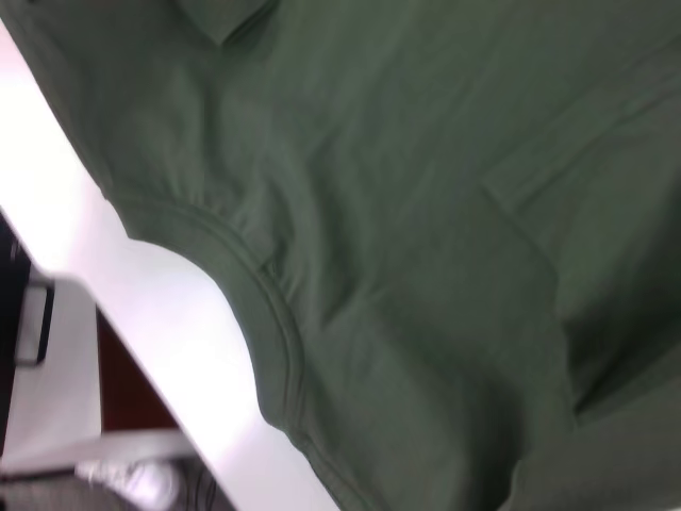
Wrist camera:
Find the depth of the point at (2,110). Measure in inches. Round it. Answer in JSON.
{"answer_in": 20}
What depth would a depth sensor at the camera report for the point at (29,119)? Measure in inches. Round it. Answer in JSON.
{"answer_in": 19}
